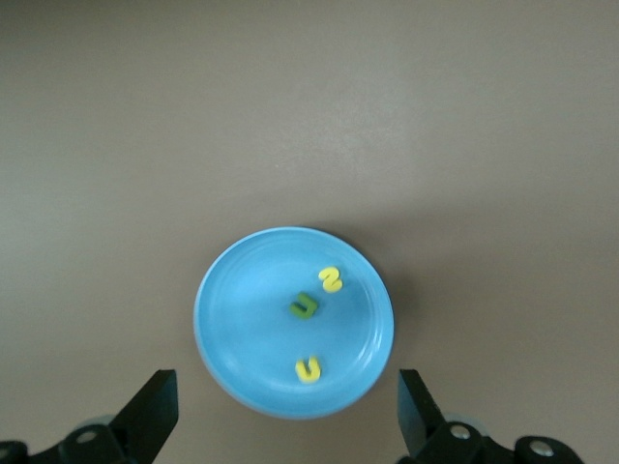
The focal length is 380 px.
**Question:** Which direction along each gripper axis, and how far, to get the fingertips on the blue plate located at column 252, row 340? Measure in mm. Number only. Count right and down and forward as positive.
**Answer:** [-52, 67, 223]

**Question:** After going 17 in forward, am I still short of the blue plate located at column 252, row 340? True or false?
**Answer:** false

